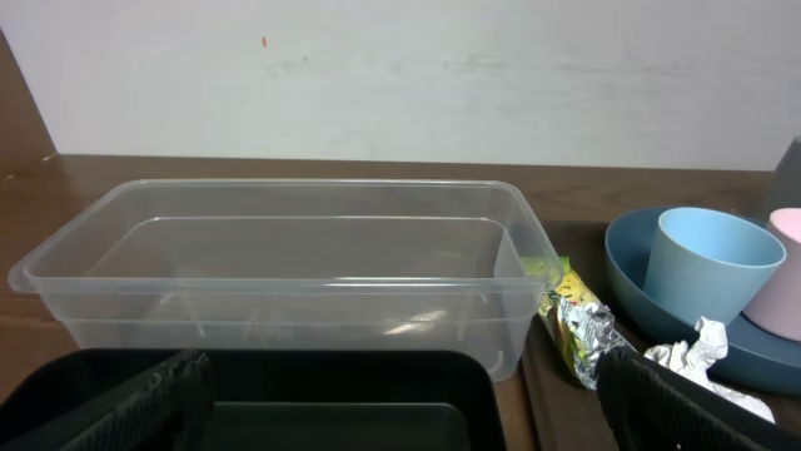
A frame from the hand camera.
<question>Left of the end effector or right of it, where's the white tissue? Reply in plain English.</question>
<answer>To line up with the white tissue, the gripper must shift right.</answer>
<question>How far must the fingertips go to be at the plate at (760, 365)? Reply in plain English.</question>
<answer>The distance from the fingertips to the plate is 26.9 cm.</answer>
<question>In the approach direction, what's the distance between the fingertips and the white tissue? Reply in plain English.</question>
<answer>The gripper's remaining advance to be level with the white tissue is 10.8 cm.</answer>
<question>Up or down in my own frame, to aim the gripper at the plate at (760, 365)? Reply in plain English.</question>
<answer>For pointing at the plate at (760, 365), the required vertical shift in the gripper's frame is down.</answer>
